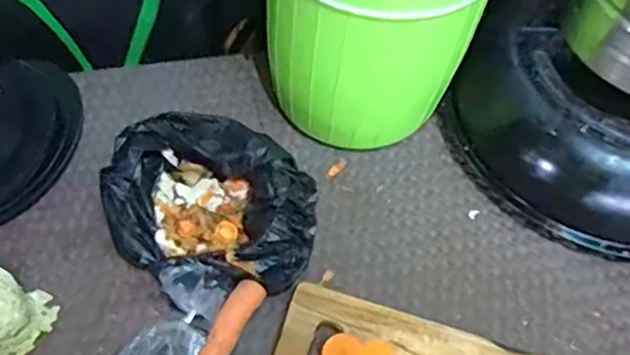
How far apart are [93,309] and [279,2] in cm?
33.9

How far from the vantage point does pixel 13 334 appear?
597 millimetres

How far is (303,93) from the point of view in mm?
707

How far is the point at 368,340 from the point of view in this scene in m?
0.629

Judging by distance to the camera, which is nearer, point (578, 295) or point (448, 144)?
point (578, 295)

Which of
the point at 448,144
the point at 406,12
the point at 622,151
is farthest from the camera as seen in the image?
the point at 448,144

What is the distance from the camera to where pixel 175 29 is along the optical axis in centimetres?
83.4

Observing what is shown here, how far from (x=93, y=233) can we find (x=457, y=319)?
372mm

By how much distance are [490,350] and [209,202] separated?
1.001ft

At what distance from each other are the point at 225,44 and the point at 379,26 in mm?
309

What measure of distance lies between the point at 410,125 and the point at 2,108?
445 mm

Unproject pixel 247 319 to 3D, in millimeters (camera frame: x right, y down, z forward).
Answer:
(-63, 132, 627)

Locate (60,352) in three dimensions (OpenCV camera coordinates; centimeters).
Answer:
(-23.4, 16.0, 60.4)

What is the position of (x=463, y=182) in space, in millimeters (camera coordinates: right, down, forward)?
(160, 6, 770)

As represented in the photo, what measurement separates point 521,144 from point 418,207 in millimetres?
132

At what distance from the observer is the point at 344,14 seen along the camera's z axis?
1.995 ft

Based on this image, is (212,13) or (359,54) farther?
(212,13)

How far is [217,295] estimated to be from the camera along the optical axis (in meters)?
0.630

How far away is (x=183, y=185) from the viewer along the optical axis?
69.9 centimetres

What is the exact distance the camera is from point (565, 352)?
2.185 feet

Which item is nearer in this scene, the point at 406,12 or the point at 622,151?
the point at 406,12

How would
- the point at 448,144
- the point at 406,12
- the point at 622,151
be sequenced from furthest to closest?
the point at 448,144, the point at 622,151, the point at 406,12

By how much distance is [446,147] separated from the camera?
79.3 cm
